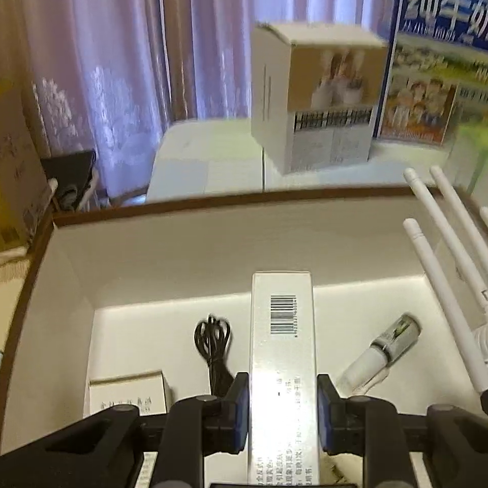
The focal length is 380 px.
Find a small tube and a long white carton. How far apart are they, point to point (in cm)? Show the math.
Small tube: pixel (387, 348), depth ≈ 30.0 cm
Long white carton: pixel (281, 353), depth ≈ 14.4 cm
Gap across the image ≈ 8.8 cm
Depth gap = 30.0 - 14.4 = 15.6 cm
Distance = √(gap across the image² + depth gap²) = √(8.8² + 15.6²) = 17.9 cm
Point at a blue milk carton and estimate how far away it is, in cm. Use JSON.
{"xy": [453, 63], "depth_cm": 44.7}
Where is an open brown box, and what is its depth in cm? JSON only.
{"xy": [41, 251], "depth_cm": 23.4}
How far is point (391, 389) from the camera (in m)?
0.30
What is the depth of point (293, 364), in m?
0.14
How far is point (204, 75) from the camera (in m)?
1.21
